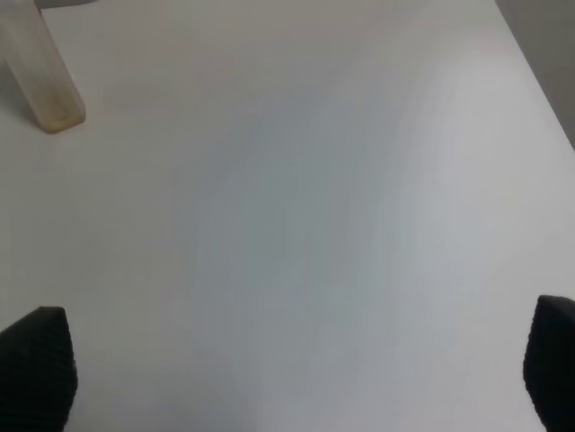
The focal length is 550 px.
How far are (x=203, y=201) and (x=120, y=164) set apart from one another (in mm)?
84

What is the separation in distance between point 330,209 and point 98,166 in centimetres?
20.3

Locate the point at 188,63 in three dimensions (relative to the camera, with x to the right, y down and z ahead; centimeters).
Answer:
(-10.4, -15.7, 56.5)

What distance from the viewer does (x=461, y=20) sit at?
2.061 feet

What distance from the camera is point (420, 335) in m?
0.383

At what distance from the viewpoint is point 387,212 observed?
450mm

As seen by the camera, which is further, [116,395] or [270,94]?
[270,94]

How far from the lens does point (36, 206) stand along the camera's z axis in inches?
17.48

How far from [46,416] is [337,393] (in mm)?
272

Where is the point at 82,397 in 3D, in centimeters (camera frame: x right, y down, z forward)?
(-13.2, 11.4, 35.1)

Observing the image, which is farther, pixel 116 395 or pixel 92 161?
pixel 92 161

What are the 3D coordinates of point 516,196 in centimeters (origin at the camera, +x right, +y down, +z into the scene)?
(19.1, -1.7, 46.4)

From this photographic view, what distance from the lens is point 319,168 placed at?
0.479 m

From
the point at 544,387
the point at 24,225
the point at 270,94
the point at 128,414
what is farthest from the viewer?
the point at 270,94

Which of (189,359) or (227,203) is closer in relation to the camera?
(189,359)

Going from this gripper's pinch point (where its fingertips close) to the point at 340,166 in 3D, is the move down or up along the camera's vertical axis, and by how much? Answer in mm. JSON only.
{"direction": "up", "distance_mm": 75}

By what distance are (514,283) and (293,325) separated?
169 millimetres

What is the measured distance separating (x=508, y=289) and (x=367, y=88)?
0.244 m

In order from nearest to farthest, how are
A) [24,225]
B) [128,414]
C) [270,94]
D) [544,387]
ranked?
[544,387] → [128,414] → [24,225] → [270,94]

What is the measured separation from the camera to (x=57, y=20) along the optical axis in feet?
1.988

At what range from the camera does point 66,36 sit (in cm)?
58.7

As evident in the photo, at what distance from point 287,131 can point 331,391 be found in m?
0.245

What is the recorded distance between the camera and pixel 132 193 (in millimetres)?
456

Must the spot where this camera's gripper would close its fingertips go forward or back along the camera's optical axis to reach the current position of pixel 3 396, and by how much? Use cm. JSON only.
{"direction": "back", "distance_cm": 2.8}

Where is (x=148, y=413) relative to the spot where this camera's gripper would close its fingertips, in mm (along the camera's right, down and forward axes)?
(-91, 93, 226)

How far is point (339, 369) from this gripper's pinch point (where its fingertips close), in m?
0.258

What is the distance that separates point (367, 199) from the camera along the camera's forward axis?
0.459m
